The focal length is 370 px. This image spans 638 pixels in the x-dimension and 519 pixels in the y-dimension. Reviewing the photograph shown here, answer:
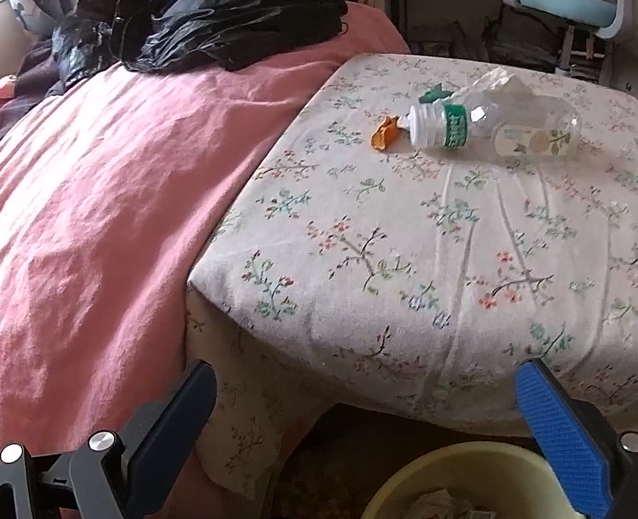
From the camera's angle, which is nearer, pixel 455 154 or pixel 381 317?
pixel 381 317

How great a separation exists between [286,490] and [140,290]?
1.177 ft

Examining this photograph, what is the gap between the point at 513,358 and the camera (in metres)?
0.192

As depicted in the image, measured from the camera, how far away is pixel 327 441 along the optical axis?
0.493 m

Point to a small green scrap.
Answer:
[434, 93]

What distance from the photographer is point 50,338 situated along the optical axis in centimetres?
18.8

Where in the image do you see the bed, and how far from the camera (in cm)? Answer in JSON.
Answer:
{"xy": [428, 251], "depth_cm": 24.0}

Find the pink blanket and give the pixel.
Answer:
(34, 227)

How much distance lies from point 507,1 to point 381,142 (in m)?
0.857

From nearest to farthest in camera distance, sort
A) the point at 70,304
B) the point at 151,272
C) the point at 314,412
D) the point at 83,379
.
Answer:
the point at 83,379
the point at 70,304
the point at 151,272
the point at 314,412

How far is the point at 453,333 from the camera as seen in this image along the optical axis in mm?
201

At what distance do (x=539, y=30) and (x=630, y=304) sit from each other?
1.669 meters

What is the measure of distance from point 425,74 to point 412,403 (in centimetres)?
43.8

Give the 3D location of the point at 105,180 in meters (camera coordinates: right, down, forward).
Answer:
(-0.185, -0.066, 0.278)

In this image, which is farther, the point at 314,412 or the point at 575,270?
the point at 314,412

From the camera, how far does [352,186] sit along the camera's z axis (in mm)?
300

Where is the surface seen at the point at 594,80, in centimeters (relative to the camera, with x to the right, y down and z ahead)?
(109.8, -74.2, 108.5)

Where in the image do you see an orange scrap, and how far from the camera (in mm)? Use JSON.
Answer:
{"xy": [384, 133], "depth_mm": 335}

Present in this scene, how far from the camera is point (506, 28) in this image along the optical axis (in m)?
1.246

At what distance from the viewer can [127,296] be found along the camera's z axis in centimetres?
23.1

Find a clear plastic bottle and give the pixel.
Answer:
[495, 127]

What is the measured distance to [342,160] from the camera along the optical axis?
1.079 feet
